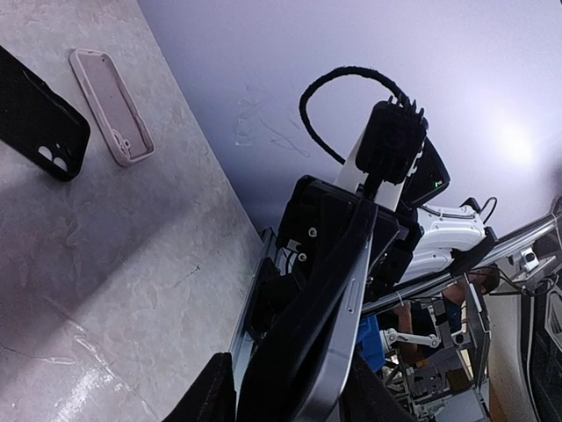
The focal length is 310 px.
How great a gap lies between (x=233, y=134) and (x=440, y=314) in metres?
0.669

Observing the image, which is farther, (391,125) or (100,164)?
(100,164)

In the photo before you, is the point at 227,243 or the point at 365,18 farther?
the point at 365,18

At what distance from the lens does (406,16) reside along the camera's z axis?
0.497m

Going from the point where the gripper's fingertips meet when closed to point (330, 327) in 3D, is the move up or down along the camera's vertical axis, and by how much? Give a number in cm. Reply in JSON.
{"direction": "up", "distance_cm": 1.9}

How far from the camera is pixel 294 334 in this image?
0.242ft

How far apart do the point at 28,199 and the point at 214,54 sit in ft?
1.636

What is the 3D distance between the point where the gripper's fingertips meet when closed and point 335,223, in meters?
0.101

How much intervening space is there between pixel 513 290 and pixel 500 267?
0.285 ft

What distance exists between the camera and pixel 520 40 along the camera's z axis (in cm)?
46.7

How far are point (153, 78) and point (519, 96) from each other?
740mm

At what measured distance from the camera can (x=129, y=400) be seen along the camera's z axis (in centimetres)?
18.6

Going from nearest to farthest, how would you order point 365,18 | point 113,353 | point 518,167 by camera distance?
point 113,353
point 365,18
point 518,167

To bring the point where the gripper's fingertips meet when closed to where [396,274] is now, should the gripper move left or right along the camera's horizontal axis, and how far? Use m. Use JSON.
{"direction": "right", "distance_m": 0.085}

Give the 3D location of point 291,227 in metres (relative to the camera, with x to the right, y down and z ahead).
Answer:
(0.007, 0.011, 0.226)

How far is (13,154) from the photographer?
17.0cm

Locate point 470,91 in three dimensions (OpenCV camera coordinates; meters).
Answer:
(0.395, -0.251, 0.535)

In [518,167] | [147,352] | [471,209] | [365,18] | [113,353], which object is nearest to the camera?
[113,353]

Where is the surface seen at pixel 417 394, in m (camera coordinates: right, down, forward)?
(1.586, 2.128, 2.954)

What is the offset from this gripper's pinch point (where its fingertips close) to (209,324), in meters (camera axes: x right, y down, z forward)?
(-0.084, 0.078, 0.238)

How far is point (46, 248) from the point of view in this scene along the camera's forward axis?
0.582ft

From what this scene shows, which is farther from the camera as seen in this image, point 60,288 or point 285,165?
point 285,165

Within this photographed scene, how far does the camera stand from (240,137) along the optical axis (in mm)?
626

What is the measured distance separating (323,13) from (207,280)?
1.705 ft

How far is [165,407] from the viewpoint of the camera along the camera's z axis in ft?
0.705

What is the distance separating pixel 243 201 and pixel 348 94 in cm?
31.6

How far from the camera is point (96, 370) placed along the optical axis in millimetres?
174
